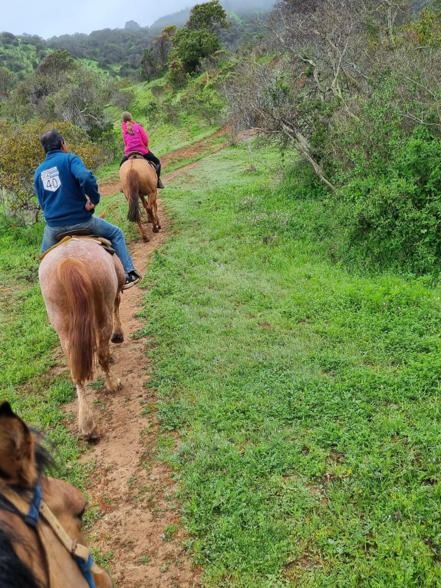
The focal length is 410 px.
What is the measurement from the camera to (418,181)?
6.66 m

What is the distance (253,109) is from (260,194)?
7.42 feet

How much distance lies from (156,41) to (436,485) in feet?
155

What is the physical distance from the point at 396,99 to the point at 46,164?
5.96 metres

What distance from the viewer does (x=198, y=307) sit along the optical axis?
6.44 meters

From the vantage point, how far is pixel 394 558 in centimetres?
254

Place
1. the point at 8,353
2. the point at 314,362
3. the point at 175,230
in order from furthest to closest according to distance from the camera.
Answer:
the point at 175,230, the point at 8,353, the point at 314,362

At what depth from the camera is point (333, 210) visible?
344 inches

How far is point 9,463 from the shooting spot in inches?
42.6

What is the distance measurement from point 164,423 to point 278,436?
3.95 feet

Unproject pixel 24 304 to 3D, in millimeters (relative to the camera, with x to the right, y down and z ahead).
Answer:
(-3673, 198, 7652)

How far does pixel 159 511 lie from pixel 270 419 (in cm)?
132

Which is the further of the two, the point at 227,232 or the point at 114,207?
the point at 114,207

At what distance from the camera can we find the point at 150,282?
771cm

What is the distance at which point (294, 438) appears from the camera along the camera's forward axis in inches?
145

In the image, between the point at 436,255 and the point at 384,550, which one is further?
the point at 436,255

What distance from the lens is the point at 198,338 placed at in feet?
18.4

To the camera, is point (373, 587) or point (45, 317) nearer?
point (373, 587)

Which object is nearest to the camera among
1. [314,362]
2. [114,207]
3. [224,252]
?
[314,362]

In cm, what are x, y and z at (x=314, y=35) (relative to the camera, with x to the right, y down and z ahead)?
(286, -785, 1292)

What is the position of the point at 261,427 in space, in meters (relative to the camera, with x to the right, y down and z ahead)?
(0.39, 1.27, 3.88)

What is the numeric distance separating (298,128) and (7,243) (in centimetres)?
824

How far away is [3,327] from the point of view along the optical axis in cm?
684
